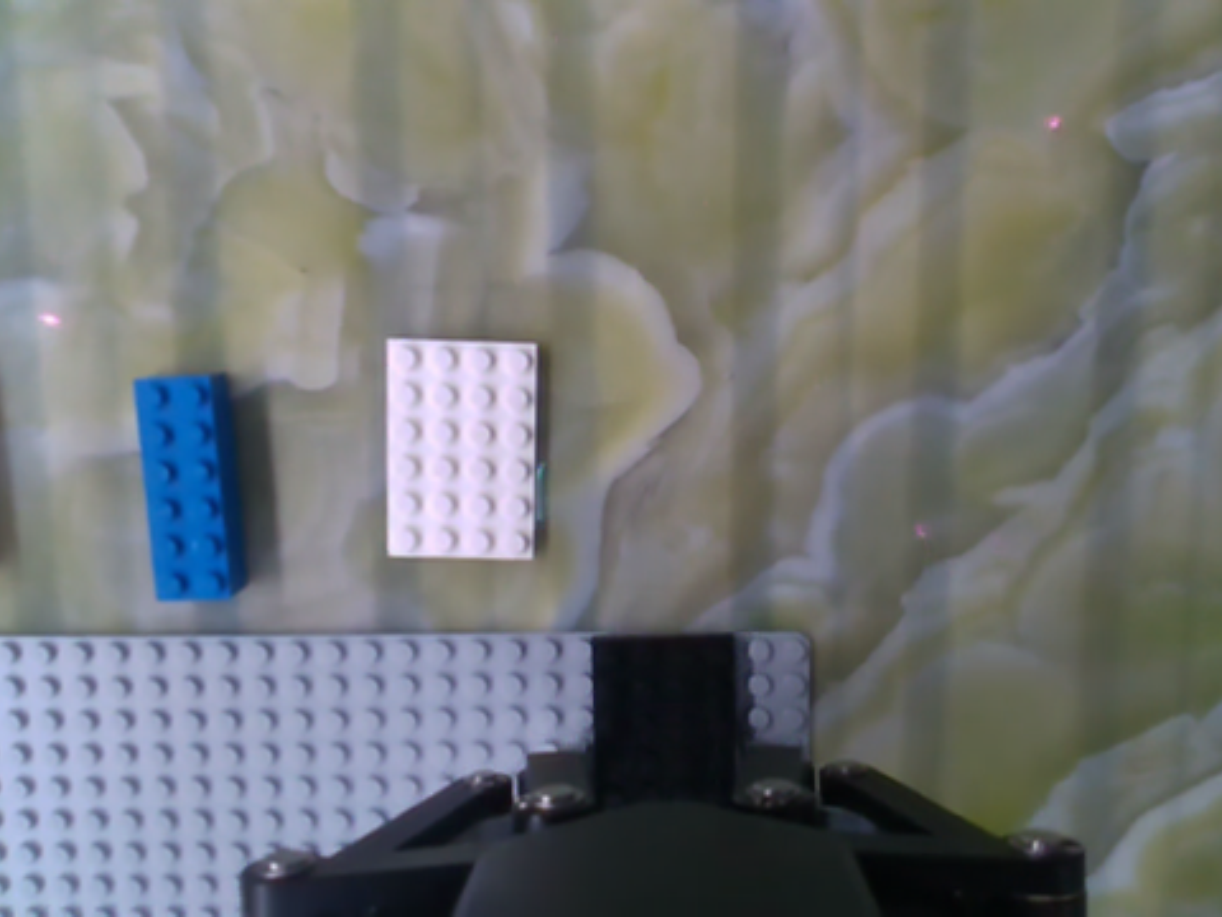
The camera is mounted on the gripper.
**how long the white brick at [467, 447] in real life
Tell me briefly.**
About 4.7 cm, I think.

**What's the actual width across the white brick at [467, 447]? Tell me briefly.**
3.3 cm or so.

**Checking: how far is the white brick at [467, 447] from my camera right now? Tell me briefly.**
It's roughly 24.8 cm from the lens.

**In this picture, how far from the camera is the blue brick at [187, 485]? Tell me briefly.**
Its depth is about 24.2 cm.

**Report the longest visible dimension of the blue brick at [187, 485]. Tell me briefly.**
4.8 cm, roughly.

**Tell me the distance from the viewpoint to the black brick at [665, 709]. Tell me briefly.**
Roughly 24.2 cm from the viewpoint.

